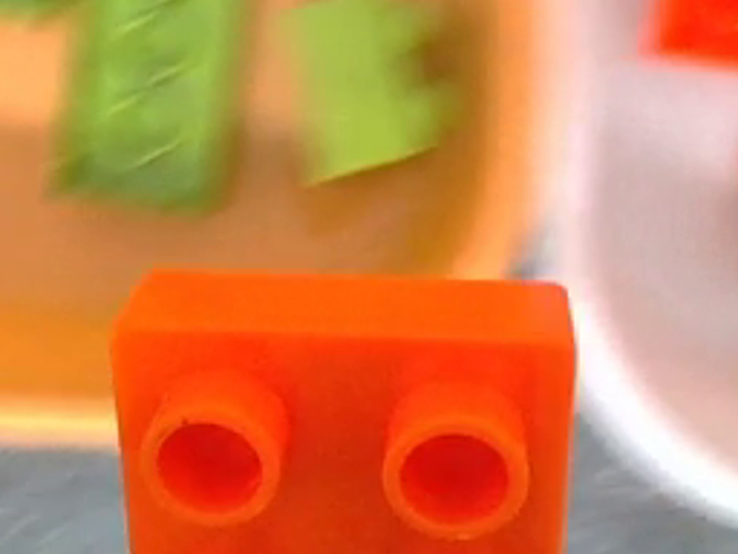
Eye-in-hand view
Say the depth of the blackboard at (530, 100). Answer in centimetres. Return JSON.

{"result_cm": null}

Point to an orange brick. Return JSON.

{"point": [347, 471]}

